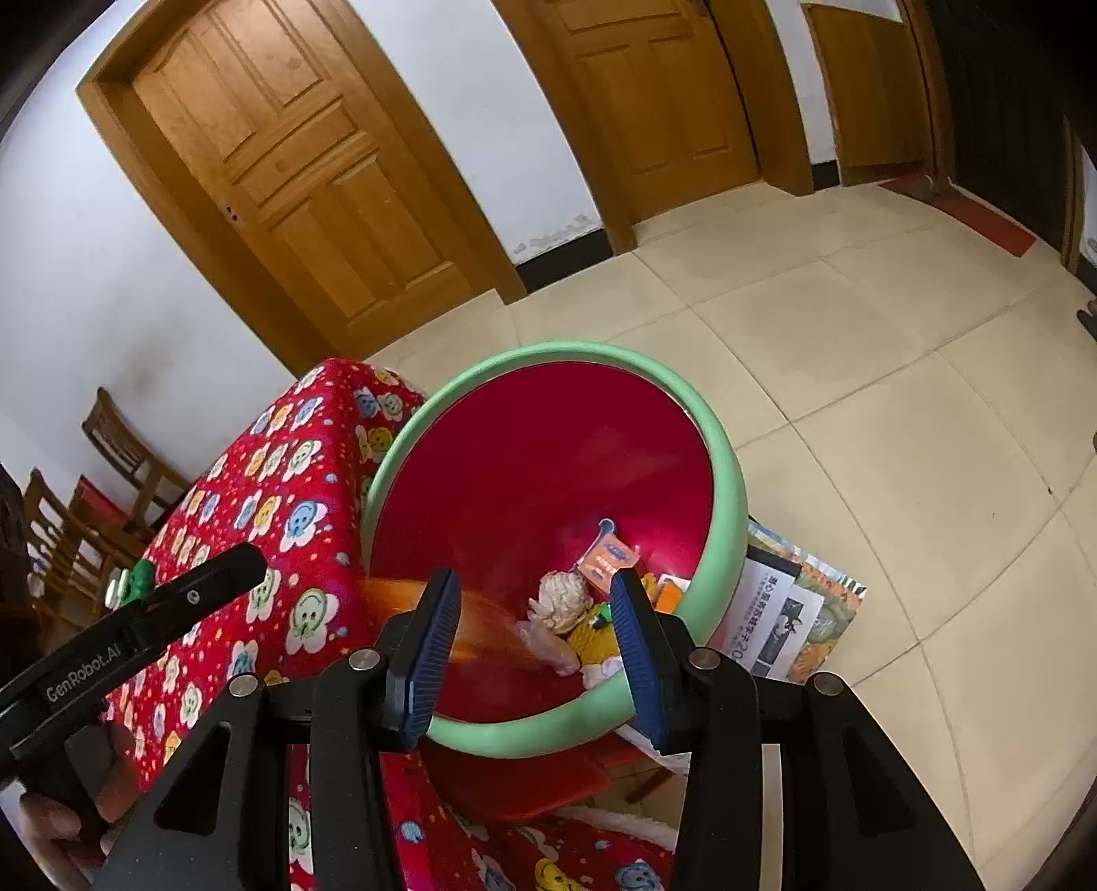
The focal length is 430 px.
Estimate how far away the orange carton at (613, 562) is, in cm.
40.5
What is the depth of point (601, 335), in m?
1.161
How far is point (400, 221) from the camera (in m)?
1.337
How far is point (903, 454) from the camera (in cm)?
58.7
